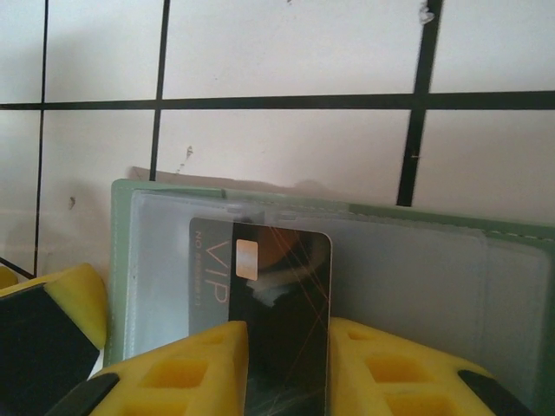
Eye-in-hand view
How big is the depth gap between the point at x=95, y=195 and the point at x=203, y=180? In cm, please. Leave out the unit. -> 4
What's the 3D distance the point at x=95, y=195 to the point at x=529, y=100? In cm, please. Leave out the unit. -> 17
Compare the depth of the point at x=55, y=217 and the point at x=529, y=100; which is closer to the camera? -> point at x=529, y=100
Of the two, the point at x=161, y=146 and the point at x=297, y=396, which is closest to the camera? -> point at x=297, y=396
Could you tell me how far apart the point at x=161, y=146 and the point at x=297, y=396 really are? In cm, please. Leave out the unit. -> 10
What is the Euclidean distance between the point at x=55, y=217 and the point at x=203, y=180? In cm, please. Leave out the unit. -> 11
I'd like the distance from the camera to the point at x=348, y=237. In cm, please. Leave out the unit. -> 9
